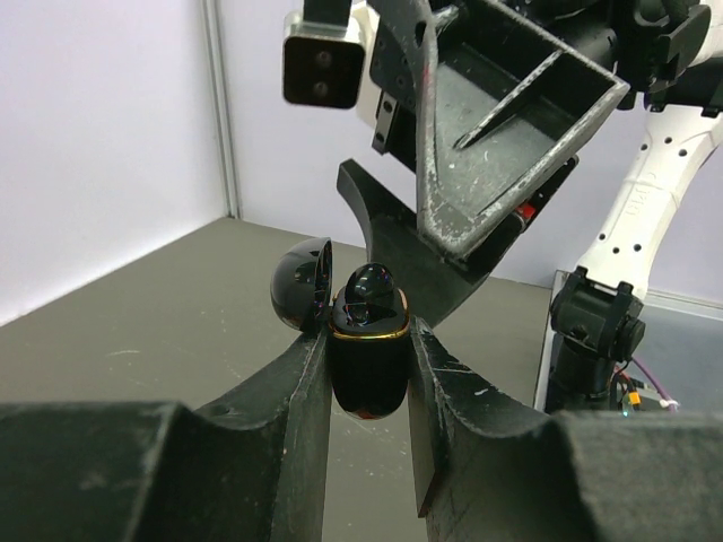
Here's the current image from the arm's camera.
So how far away from us is the spot at (673, 113) in this picture (millimetres)? A rough figure will do.
432
Check whether the distance from the camera to the spot at (671, 88) is below 200 millimeters. Return a boolean.
false
From the camera, how far is the spot at (473, 383) (millimetres)? A rough figure will do.
91
